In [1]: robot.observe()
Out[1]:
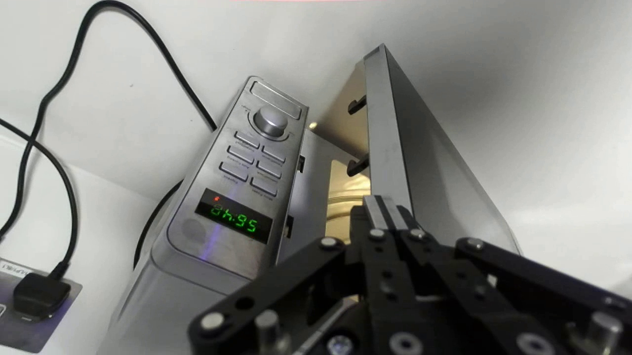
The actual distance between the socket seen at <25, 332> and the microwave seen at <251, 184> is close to 34.1 cm.
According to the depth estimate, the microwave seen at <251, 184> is 26.9 cm from the camera.
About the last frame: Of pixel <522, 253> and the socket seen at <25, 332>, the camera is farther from pixel <522, 253>.
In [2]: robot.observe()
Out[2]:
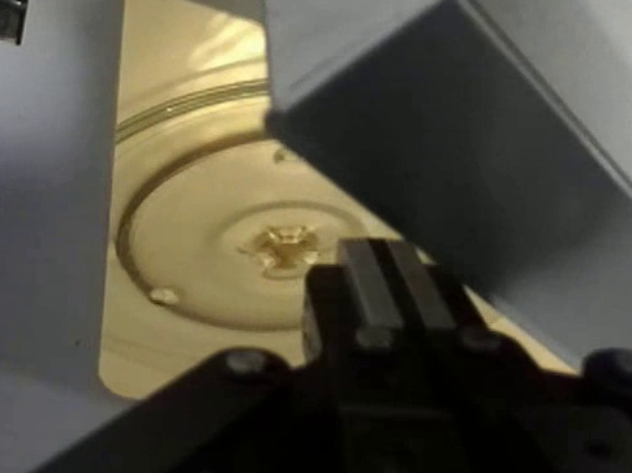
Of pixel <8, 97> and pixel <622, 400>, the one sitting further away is pixel <8, 97>.
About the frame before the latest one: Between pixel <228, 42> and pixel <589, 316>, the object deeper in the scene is pixel <228, 42>.
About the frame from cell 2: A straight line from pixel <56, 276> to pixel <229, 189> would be 19.7 cm long.
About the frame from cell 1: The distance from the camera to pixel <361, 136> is 43.2 cm.
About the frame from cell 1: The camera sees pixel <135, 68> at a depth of 40.1 cm.
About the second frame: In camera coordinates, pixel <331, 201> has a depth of 44.7 cm.
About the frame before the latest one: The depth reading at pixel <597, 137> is 40.1 cm.
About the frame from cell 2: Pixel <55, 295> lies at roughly 23.6 cm from the camera.
